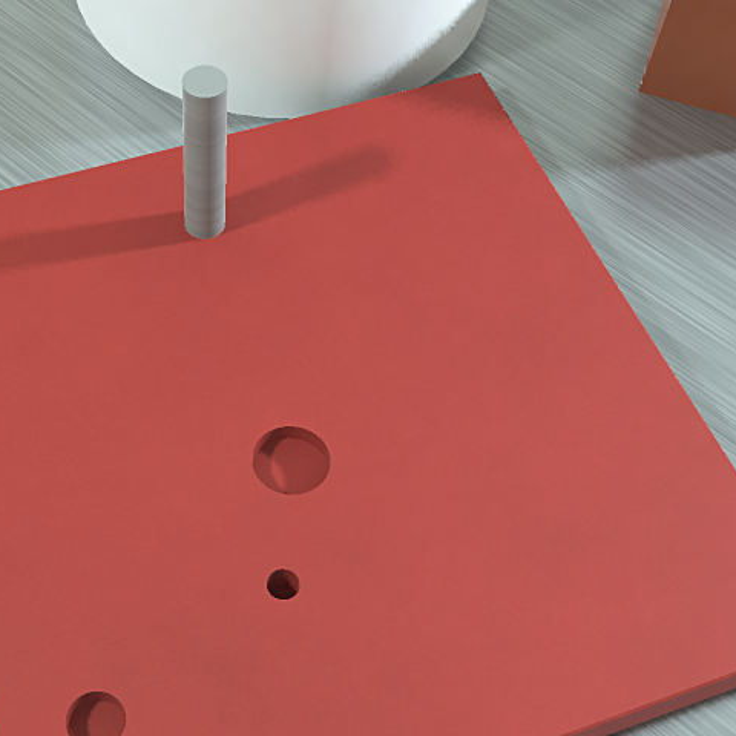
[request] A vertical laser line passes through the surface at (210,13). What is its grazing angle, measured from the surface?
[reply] Around 0 degrees.
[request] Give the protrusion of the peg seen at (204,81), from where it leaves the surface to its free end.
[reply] Around 1.7 in.
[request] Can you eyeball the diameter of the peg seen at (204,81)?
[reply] Around 0.4 in.
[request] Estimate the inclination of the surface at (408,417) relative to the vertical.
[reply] Around 90 degrees.
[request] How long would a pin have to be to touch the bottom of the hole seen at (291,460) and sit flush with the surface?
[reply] Around 0.2 in.
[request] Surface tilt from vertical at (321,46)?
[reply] Around 0 degrees.
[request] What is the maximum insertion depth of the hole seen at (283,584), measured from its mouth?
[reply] Around 0.3 in.
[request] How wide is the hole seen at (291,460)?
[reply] Around 0.6 in.
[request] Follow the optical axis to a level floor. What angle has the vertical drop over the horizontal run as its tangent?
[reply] Around 55 degrees.
